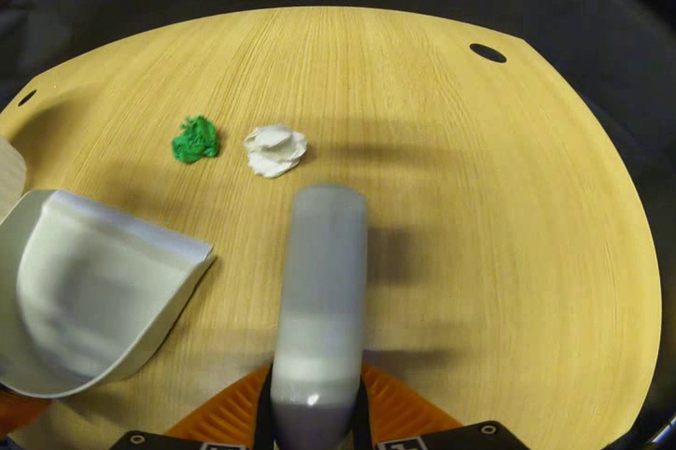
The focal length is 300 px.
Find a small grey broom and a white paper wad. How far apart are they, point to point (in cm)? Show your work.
Small grey broom: at (322, 288), depth ~ 12.4 cm
White paper wad: at (274, 149), depth ~ 19.5 cm
Gap across the image ~ 9.6 cm
Depth gap = 19.5 - 12.4 = 7.1 cm
Straight-line distance = sqrt(gap across the image**2 + depth gap**2) = sqrt(9.6**2 + 7.1**2) = 11.9 cm
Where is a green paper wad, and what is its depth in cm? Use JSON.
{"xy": [194, 139], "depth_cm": 21.6}
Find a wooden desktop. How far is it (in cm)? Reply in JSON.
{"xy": [495, 222], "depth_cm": 19.5}
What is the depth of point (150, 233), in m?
0.196
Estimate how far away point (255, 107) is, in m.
0.257
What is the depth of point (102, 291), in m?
0.186
